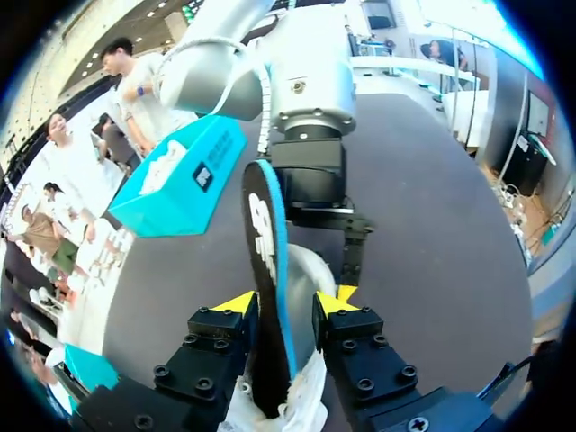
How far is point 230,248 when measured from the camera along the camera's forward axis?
332 millimetres

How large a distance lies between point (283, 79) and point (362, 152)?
0.298 meters

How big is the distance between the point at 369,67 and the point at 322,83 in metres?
4.998

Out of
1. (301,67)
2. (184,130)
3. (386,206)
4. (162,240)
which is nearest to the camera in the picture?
(301,67)

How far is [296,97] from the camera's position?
0.148 m

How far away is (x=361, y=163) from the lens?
371 mm

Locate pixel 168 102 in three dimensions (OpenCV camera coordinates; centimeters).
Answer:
(-14.6, -14.7, 16.9)

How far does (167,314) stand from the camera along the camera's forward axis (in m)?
0.279

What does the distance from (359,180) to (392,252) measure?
0.524 ft

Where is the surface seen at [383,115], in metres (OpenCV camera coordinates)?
(0.308, -0.331, 0.477)

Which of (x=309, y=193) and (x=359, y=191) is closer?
(x=309, y=193)

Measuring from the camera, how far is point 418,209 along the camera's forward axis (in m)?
0.267

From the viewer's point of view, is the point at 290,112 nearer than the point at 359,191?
Yes

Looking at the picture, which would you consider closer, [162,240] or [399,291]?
[399,291]

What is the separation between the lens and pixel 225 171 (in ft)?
1.523

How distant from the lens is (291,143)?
16.6cm

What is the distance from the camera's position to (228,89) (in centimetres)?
18.6

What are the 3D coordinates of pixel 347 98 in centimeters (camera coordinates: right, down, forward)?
(5.9, -11.7, 14.9)

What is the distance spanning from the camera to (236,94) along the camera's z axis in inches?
7.72

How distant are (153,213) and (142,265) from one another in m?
0.167

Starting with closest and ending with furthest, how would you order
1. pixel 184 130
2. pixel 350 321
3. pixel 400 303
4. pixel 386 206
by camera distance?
pixel 350 321 < pixel 400 303 < pixel 386 206 < pixel 184 130

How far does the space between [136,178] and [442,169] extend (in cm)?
81.6

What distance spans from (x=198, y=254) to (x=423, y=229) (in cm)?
40.8
